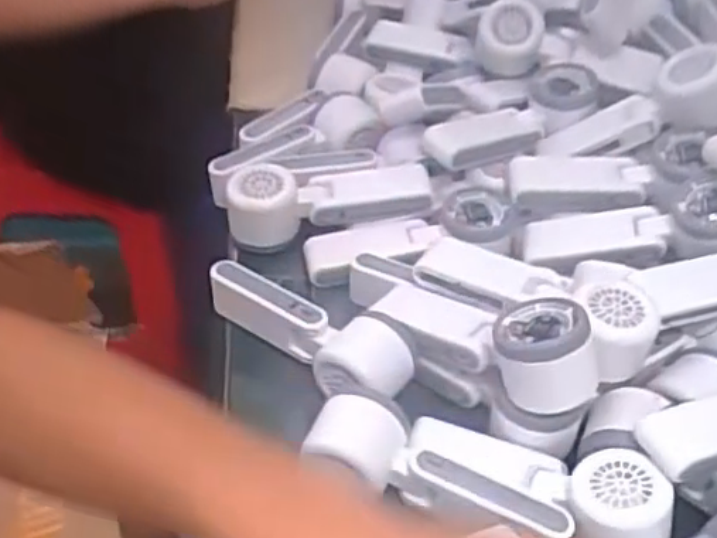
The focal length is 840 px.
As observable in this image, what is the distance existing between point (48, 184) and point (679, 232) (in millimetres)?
757

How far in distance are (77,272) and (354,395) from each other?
37.7cm

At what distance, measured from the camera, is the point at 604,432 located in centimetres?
52.1

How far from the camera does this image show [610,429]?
52.0 centimetres

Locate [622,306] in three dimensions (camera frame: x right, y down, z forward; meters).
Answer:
(0.168, 0.024, 0.540)

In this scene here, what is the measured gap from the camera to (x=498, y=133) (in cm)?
68.3

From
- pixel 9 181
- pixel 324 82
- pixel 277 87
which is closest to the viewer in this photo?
pixel 324 82

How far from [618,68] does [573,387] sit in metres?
0.283

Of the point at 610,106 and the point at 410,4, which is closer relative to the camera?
the point at 610,106

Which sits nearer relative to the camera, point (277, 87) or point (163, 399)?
point (163, 399)

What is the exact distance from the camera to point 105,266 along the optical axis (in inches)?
42.79

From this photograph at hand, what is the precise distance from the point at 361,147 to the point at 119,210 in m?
0.479

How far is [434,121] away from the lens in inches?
26.84

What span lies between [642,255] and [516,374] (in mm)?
144

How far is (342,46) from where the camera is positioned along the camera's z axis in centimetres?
78.1

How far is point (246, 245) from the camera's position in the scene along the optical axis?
0.673 meters

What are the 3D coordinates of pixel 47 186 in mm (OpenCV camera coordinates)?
(-388, -103, 1043)

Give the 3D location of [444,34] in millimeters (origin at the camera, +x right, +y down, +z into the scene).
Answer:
(77, -210, 776)

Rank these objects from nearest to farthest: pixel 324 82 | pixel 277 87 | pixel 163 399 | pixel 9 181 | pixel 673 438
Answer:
pixel 163 399, pixel 673 438, pixel 324 82, pixel 277 87, pixel 9 181

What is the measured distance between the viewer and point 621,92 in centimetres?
69.4

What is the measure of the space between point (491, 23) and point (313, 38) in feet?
0.758

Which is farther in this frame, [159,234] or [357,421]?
[159,234]

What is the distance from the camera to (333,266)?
25.19 inches
